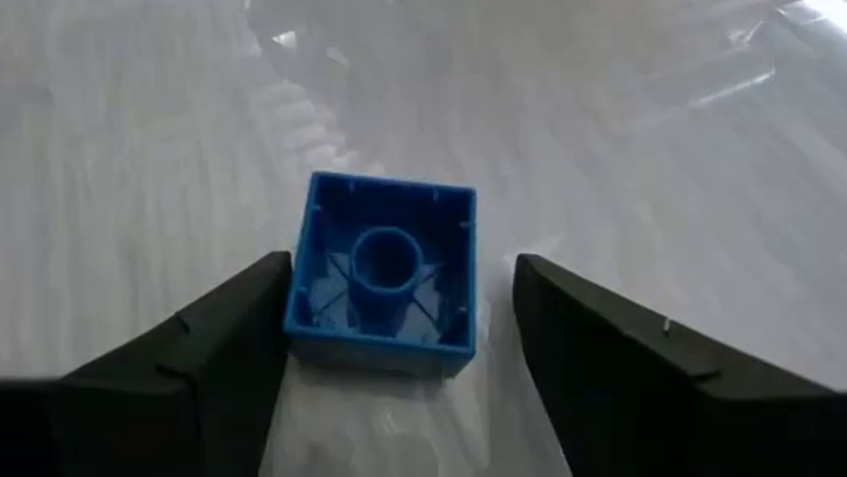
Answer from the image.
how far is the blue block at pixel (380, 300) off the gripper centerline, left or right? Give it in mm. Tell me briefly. Probably 6 millimeters left.
